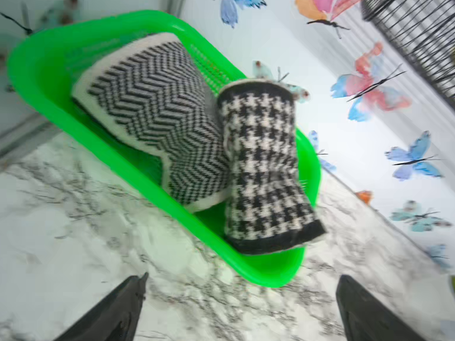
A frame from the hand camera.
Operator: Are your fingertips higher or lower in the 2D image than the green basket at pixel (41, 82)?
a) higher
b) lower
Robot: b) lower
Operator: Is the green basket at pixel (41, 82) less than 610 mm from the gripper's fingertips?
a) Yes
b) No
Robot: a) Yes
